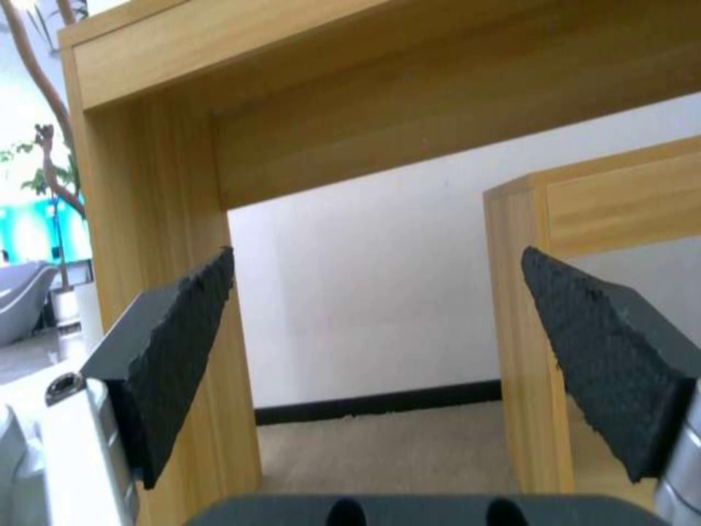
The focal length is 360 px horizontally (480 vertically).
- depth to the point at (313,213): 114 cm
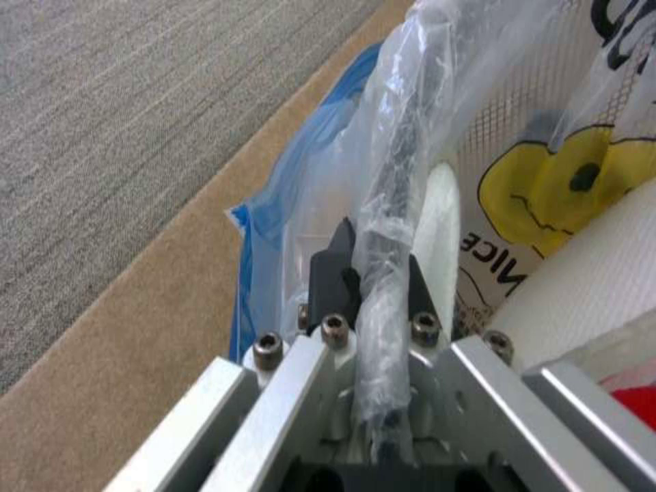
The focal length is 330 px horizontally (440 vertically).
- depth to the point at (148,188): 52 cm
